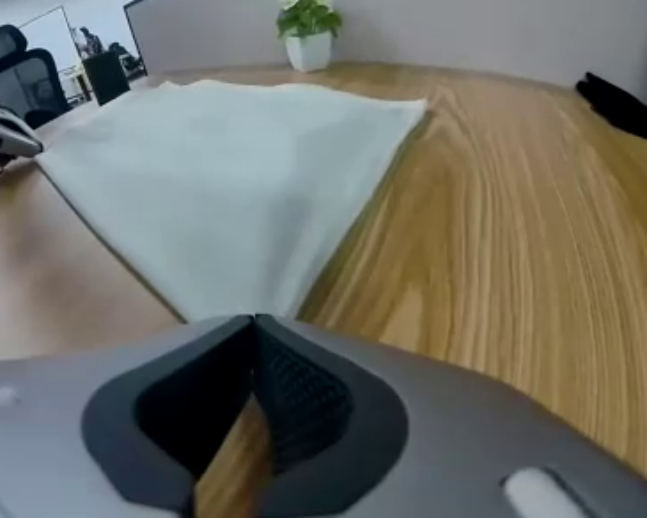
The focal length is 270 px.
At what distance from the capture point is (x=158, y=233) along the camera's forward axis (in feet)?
0.451

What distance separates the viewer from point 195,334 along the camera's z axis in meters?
0.091

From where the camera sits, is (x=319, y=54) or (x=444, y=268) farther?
(x=319, y=54)

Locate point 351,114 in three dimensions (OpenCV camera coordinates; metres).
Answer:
(0.033, -0.139, 0.241)

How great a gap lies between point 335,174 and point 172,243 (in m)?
0.116

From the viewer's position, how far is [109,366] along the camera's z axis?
0.203 ft

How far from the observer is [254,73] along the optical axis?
43.2cm

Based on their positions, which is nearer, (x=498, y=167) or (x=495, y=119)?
(x=498, y=167)

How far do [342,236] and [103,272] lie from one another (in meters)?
0.146

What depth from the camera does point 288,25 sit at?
0.332 meters

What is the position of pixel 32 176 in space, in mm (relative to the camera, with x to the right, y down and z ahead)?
(-363, -81, 203)

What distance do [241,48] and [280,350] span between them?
26.19 inches

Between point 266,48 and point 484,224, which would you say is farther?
point 266,48

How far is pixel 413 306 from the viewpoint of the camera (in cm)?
12.9

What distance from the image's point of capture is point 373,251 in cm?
15.0

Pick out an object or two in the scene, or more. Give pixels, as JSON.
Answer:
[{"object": "shirt", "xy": [220, 180]}]

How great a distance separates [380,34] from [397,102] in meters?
0.254

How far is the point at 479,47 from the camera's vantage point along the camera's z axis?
35.2 centimetres
